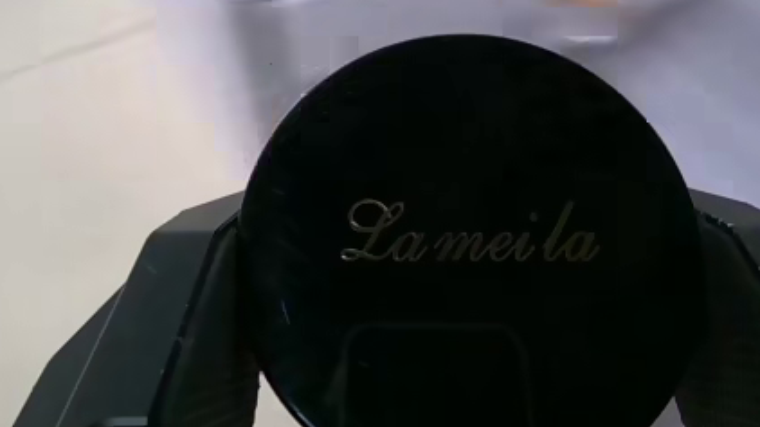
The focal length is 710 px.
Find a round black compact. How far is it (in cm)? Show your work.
Position in the image: (472, 263)
Edge pixels: (240, 268), (701, 268)
Apparent size = 701 - 240 = 461 px
Real size: about 4.9 cm
Distance = focal length * real size / apparent size = 710 * 4.9 / 461 = 7.5 cm
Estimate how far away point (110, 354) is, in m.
0.06
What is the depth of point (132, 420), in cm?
5.6
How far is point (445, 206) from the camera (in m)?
0.08
